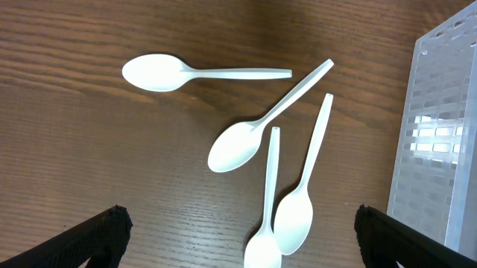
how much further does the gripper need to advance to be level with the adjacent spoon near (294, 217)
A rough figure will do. around 11 centimetres
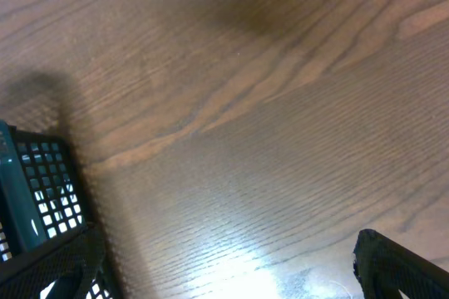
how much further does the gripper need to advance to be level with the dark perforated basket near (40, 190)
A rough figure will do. around 14 centimetres
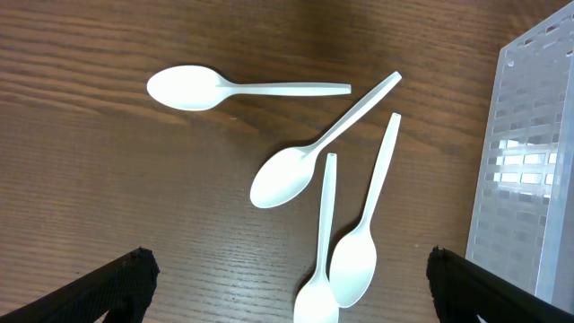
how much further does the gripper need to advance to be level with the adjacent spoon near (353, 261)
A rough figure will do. around 11 centimetres
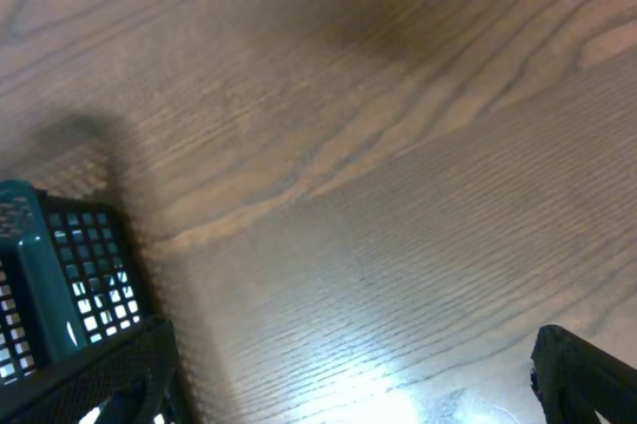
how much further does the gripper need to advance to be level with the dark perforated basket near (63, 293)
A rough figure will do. around 12 centimetres
